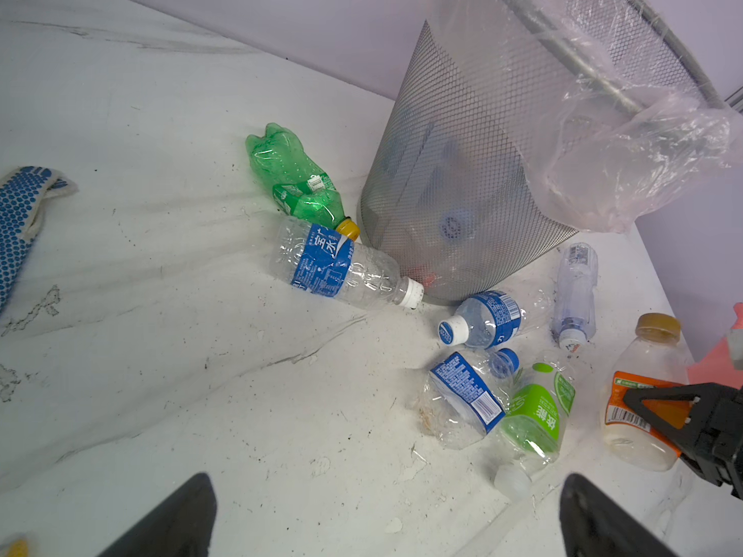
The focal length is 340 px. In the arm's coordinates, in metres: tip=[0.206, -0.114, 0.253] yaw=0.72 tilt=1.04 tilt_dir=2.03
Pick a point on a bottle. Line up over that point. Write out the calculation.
Bottle: at (327, 265)
Where the gripper would land: (273, 507)
Error right in the picture ≈ 0.012 m
Error up in the picture ≈ 0.191 m
Picture right, in the arm's axes = (cos(yaw), sin(yaw)) = (cos(0.72), sin(0.72)) = (0.752, 0.659)
Picture up, in the arm's axes = (-sin(yaw), cos(yaw)) = (-0.659, 0.752)
Move = error right * picture right + error up * picture up = 0.012 * (0.752, 0.659) + 0.191 * (-0.659, 0.752) = (-0.117, 0.152) m
New position = tip + move = (0.206, -0.114) + (-0.117, 0.152) = (0.089, 0.038) m
Distance to move = sqrt((-0.117)^2 + 0.152^2) = 0.192 m
Lined up before the move (within 0.02 m)? 0.192 >= 0.02, so no
